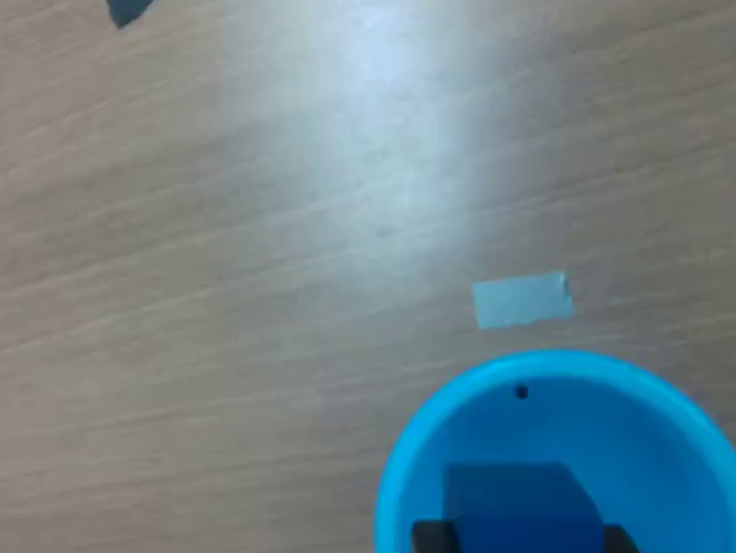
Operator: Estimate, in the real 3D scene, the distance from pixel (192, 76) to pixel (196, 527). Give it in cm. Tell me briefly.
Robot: Straight line: 17.8 cm.
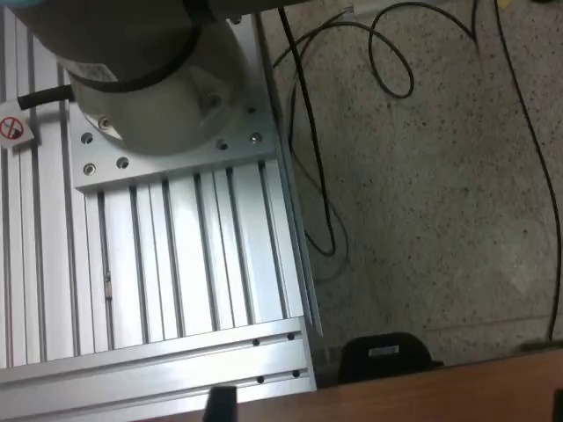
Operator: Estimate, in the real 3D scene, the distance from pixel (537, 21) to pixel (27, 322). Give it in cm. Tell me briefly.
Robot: Straight line: 133.8 cm.
